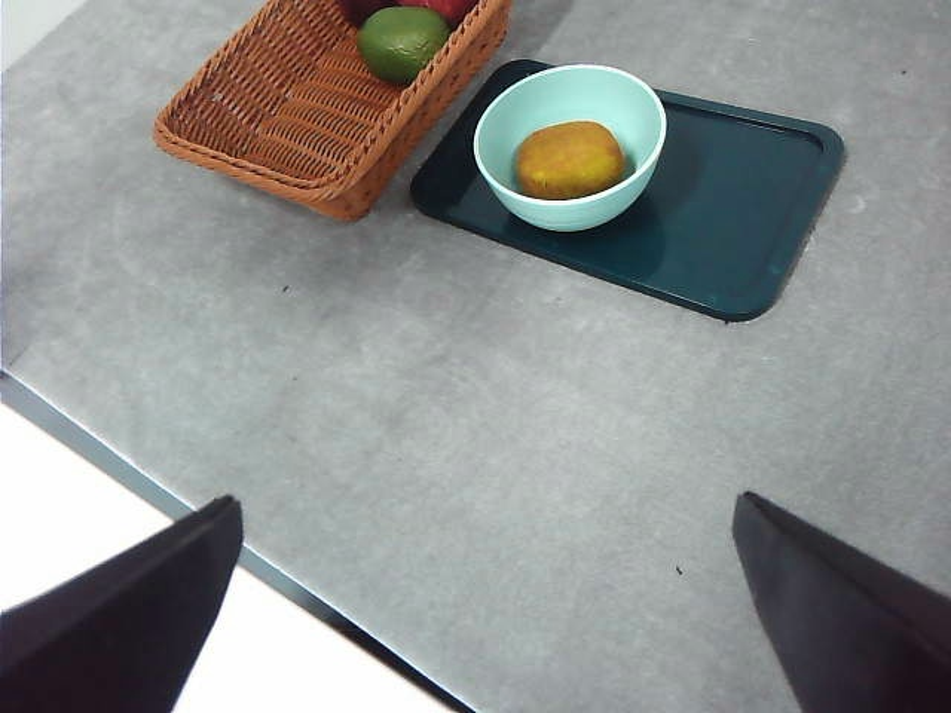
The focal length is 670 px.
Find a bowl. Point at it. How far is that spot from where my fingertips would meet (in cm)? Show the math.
Where the fingertips would meet: pixel (493, 515), depth ≈ 12.3 cm
Bowl: pixel (605, 95), depth ≈ 45.5 cm
Ahead = object depth - fingertip depth = 45.5 - 12.3 = 33.2 cm
Right of the fingertips ≈ 7.9 cm
Down from the fingertips ≈ -20.5 cm
Distance = √(ahead² + right² + down²) = √(33.2² + 7.9² + (-20.5)²) = 39.8 cm
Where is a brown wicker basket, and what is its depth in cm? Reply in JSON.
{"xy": [286, 112], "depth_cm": 56.0}
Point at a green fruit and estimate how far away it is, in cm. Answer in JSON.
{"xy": [397, 40], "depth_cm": 50.6}
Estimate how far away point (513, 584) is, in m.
0.35
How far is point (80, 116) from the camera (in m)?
0.63
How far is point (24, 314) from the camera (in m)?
0.52
